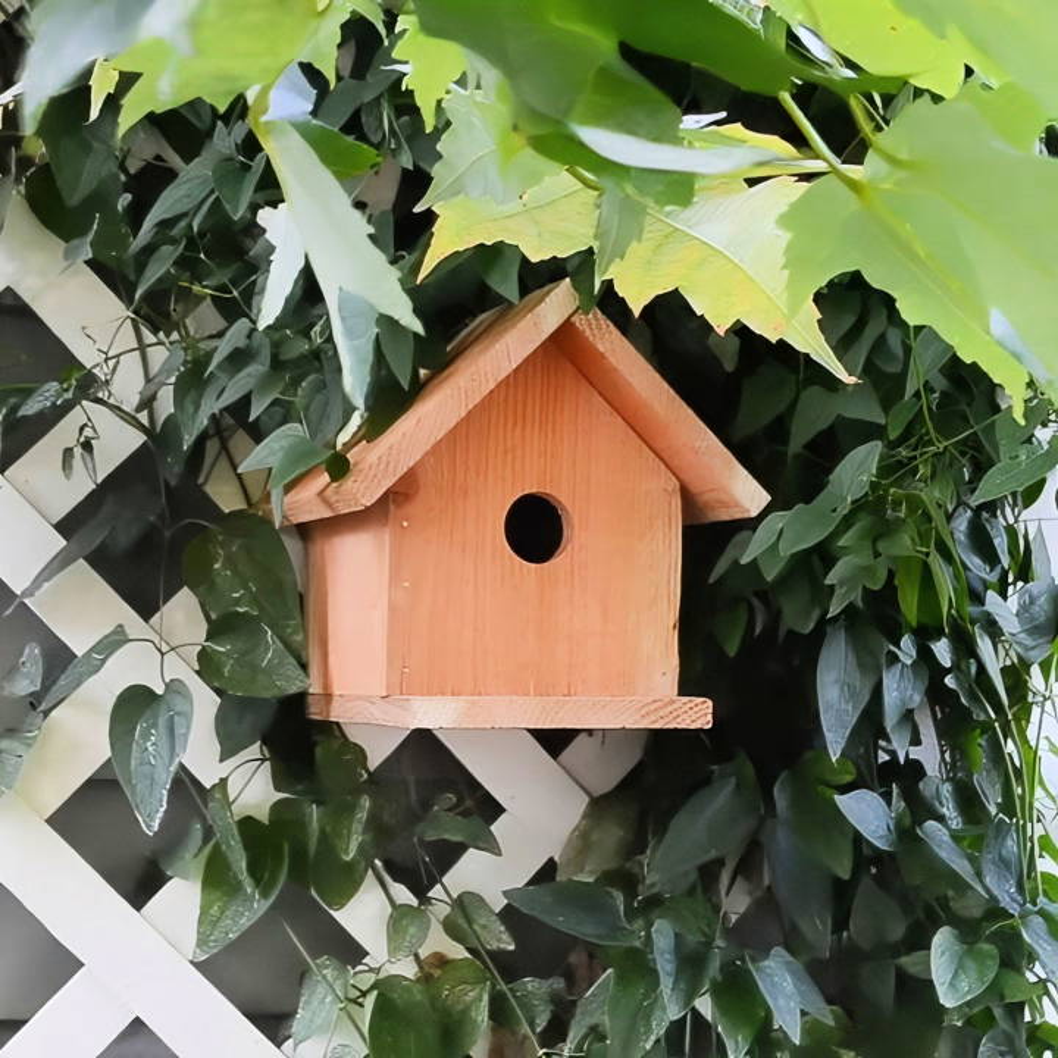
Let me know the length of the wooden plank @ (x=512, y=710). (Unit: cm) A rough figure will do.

21 cm.

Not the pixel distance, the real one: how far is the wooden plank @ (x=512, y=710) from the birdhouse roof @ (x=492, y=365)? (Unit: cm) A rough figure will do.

18 cm.

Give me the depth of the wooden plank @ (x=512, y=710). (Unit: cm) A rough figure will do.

101 cm.

